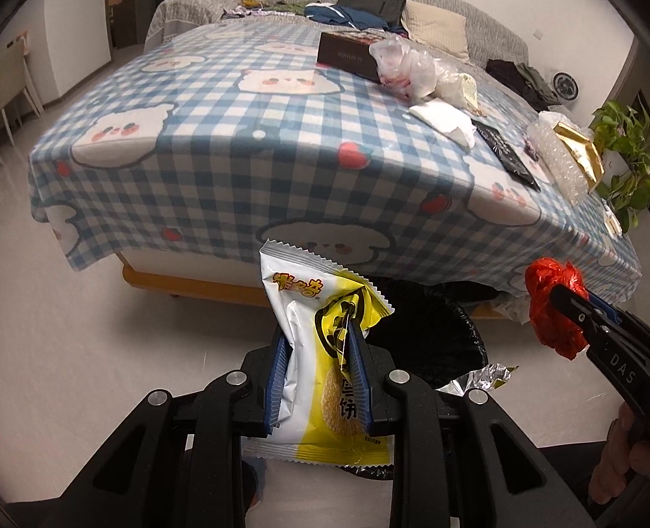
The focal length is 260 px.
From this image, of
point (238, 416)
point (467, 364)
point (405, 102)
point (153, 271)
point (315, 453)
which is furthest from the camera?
point (153, 271)

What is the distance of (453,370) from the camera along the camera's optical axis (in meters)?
0.361

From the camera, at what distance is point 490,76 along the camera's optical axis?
1025 millimetres

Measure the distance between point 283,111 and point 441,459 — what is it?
21.9cm

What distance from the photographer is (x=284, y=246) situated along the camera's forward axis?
111 mm

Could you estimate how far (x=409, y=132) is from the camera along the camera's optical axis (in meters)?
0.198

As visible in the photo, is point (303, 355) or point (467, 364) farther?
point (467, 364)

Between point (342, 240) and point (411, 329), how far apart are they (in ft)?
0.883

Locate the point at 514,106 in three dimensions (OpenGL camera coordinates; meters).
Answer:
(0.519, 0.427, -0.477)

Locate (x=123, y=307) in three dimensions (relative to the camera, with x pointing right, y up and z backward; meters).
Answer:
(-0.492, -0.105, -0.497)

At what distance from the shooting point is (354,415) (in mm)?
101

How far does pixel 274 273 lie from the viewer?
4.18 inches

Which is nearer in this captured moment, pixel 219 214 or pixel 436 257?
pixel 219 214

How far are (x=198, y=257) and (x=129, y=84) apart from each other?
0.260m

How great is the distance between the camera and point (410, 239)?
24.1 cm

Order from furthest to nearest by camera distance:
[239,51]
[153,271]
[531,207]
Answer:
[153,271] → [239,51] → [531,207]

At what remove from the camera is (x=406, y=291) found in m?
0.372

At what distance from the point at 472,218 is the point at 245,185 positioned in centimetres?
19.4

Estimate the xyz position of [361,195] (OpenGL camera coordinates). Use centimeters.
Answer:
(2.8, 5.2, -19.4)

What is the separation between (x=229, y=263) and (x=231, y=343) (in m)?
0.255

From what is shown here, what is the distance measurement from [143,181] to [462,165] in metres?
0.267

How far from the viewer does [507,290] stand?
35.1cm

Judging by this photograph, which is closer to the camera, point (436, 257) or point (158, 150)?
point (158, 150)
